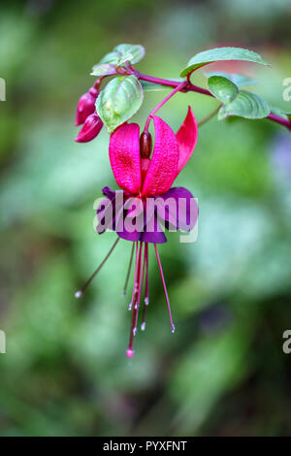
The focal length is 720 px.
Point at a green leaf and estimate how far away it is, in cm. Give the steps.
Pixel: (221, 56)
Edges: (188, 62), (260, 55)
Size in the image = √((260 − 188)² + (62 − 55)²) = 72 px
Physical size ≈ 2.1 cm
Depth = focal length × physical size ÷ size in the image = 720 × 2.1 ÷ 72 = 21.0 cm
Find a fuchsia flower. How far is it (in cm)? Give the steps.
Pixel: (144, 190)
Edges: (126, 353), (157, 116)
Size in the image = √((157 − 126)² + (353 − 116)²) = 239 px
Physical size ≈ 7.5 cm
Depth = focal length × physical size ÷ size in the image = 720 × 7.5 ÷ 239 = 22.6 cm
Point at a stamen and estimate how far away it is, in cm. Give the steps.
Pixel: (134, 295)
Edges: (127, 355), (140, 243)
Size in the image = √((140 − 127)² + (355 − 243)²) = 113 px
Physical size ≈ 3.7 cm
Depth = focal length × physical size ÷ size in the image = 720 × 3.7 ÷ 113 = 23.6 cm
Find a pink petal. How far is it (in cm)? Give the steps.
Pixel: (162, 160)
Edges: (157, 194), (166, 123)
Size in the image = √((166 − 157)² + (194 − 123)²) = 72 px
Physical size ≈ 2.2 cm
Depth = focal length × physical size ÷ size in the image = 720 × 2.2 ÷ 72 = 22.0 cm
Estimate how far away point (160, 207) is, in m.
0.226
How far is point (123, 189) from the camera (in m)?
0.231
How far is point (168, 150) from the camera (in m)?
0.220
